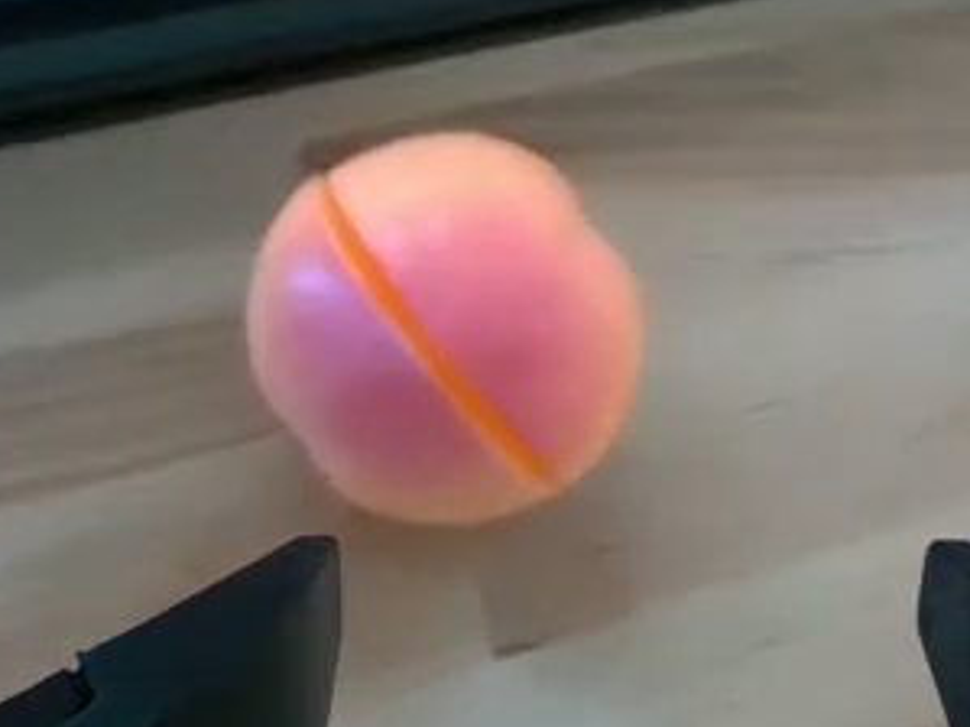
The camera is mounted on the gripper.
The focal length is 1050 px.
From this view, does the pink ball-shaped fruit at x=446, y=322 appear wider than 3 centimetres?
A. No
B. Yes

B.

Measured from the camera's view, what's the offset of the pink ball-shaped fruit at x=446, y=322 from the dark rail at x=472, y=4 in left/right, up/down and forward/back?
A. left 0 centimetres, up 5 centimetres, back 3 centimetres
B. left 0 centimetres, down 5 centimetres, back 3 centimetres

B.

